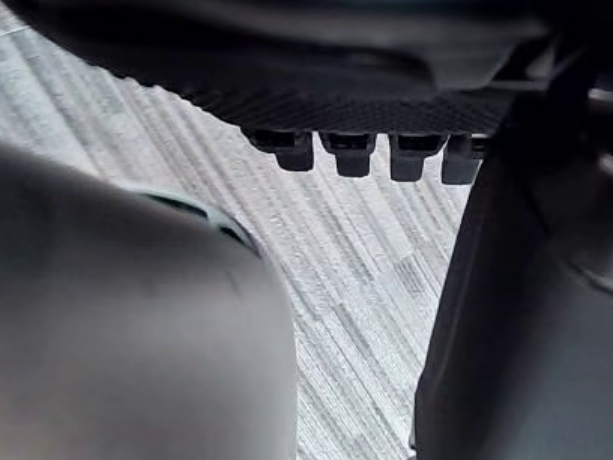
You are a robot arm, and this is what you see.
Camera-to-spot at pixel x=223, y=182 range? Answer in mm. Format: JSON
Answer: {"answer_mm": 606}
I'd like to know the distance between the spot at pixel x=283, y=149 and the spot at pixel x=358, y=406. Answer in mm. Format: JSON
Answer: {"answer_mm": 588}
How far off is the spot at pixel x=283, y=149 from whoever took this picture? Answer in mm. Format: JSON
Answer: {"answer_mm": 116}
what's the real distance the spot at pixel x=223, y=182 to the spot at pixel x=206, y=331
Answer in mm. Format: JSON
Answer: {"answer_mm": 488}
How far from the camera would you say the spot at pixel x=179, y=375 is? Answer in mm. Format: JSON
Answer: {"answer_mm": 106}
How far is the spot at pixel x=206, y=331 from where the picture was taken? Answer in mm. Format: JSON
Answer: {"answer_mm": 133}
